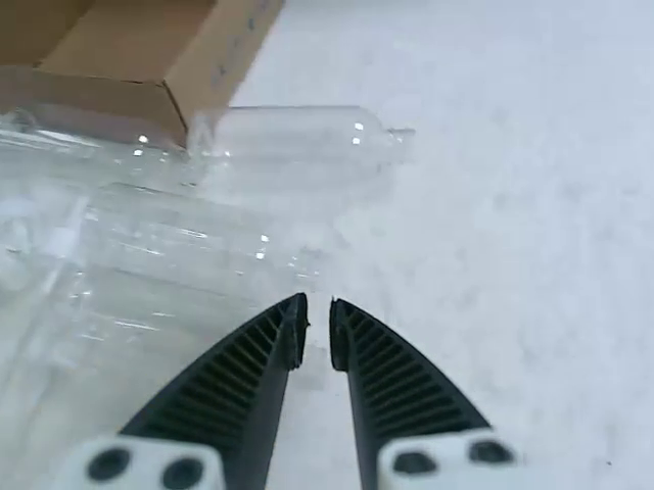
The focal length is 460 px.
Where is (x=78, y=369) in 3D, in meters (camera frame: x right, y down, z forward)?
(-0.119, 0.057, 0.214)

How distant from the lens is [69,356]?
21.7cm

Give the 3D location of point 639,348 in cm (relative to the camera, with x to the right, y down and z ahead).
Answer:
(13.8, 4.7, 21.0)

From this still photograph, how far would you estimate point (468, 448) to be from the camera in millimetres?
76

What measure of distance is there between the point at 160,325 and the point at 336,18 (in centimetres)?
25.1

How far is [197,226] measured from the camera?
25.1cm

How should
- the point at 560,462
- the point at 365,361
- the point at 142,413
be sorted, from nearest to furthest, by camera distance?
the point at 142,413
the point at 365,361
the point at 560,462

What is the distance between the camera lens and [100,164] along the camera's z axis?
276mm

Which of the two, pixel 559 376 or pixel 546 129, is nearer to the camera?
pixel 559 376

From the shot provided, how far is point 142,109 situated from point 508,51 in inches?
9.55

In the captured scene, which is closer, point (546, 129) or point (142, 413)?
point (142, 413)

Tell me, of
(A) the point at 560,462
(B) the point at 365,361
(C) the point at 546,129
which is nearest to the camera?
(B) the point at 365,361

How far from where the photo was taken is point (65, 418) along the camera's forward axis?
20.3cm

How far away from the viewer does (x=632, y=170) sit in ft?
0.857

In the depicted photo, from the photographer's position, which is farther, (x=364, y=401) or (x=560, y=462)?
(x=560, y=462)

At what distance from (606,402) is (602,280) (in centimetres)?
6.0

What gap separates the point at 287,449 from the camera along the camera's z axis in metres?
0.194

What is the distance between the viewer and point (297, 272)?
0.772 ft

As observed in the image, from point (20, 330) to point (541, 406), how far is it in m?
0.244

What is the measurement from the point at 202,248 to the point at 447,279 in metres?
0.128

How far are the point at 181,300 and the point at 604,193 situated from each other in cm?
23.2

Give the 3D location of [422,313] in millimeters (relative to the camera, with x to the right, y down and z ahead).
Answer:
(42, 33, 222)

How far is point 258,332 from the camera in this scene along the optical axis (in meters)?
0.117
